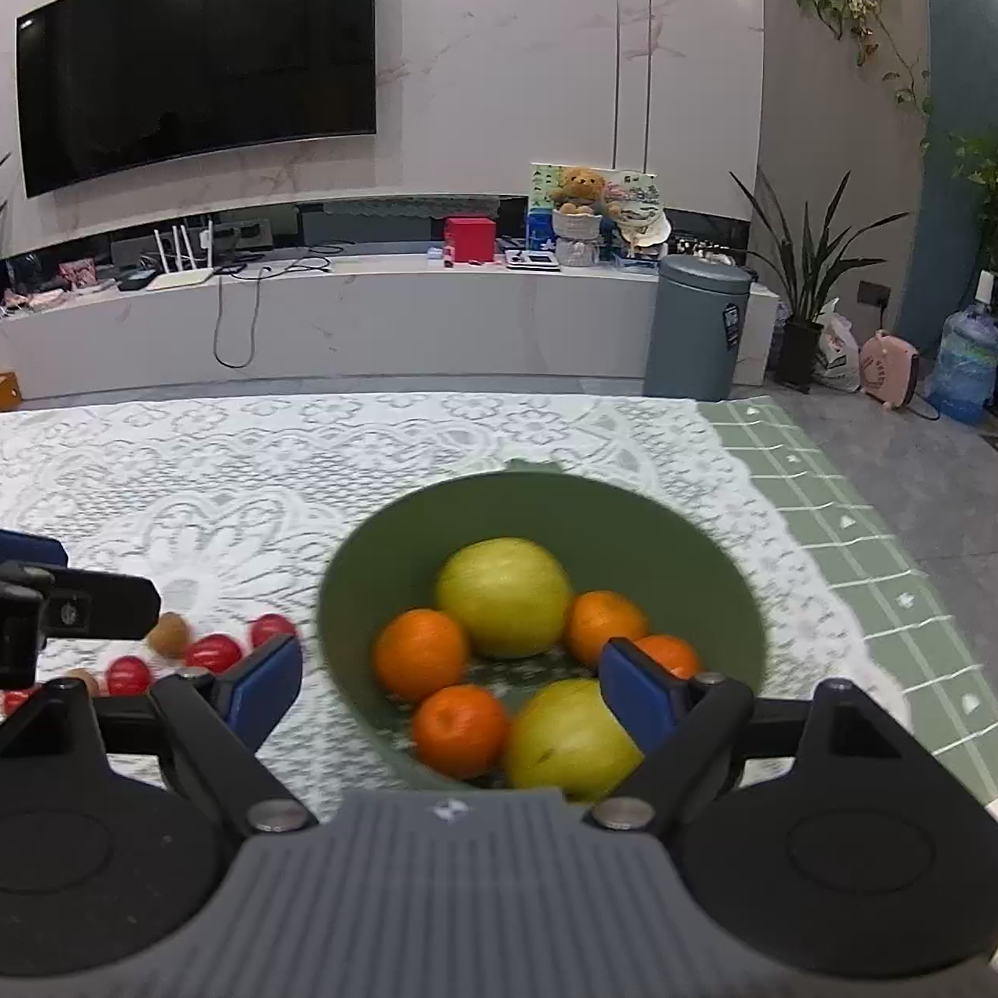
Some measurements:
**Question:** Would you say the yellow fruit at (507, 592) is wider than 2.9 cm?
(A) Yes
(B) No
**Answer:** (A)

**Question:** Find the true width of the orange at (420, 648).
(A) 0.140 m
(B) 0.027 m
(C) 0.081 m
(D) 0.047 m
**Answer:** (D)

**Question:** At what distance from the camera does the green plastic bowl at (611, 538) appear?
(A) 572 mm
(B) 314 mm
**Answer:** (B)

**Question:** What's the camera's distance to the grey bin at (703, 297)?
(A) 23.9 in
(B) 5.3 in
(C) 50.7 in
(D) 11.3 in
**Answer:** (C)

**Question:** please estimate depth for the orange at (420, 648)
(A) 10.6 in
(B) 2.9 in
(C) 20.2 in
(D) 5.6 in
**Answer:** (A)

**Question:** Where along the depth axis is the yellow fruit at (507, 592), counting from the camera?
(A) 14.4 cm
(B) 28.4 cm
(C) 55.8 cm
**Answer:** (B)

